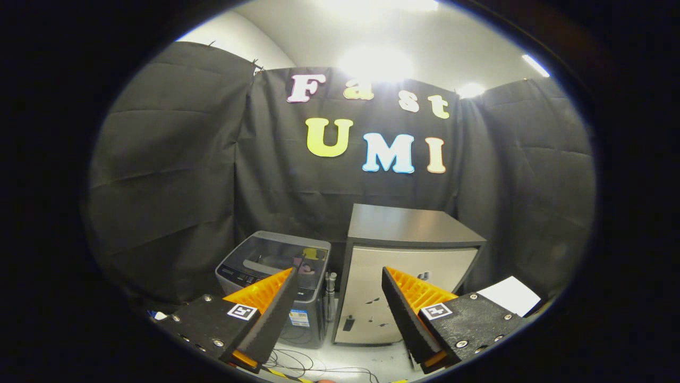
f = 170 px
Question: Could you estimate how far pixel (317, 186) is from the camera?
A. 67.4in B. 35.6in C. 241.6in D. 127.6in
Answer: B. 35.6in

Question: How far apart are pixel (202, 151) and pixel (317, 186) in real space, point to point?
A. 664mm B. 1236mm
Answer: A. 664mm

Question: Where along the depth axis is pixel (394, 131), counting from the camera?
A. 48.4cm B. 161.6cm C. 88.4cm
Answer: C. 88.4cm

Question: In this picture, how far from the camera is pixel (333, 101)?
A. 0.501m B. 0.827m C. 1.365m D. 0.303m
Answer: B. 0.827m

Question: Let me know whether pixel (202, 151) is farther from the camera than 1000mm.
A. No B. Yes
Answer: A. No

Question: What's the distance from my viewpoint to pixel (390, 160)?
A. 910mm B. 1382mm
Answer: A. 910mm

